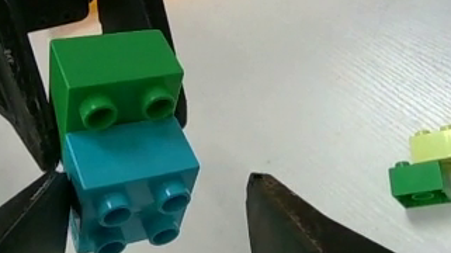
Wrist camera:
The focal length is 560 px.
Q1. If the two were slid sideways, each keeping its distance from the camera, until they overlapped in the picture, which of the yellow-green brick seen at (x=444, y=146) or the green brick seen at (x=115, y=79) would be partly hidden?
A1. the yellow-green brick

Q2. From the camera's view, which of right or left makes the statement 'the blue brick seen at (x=131, y=172) lies to the ___ of the yellow-green brick seen at (x=444, y=146)' true?
A2. left

Q3. Which way should I push the yellow-green brick seen at (x=444, y=146) to get it farther from the green brick seen at (x=115, y=79): left or right, from the camera's view?
A3. right

Q4. If this photo were converted to a disparity image with closer points shown lighter, which would be lighter, the yellow-green brick seen at (x=444, y=146) or the green brick seen at (x=115, y=79)?
A4. the green brick

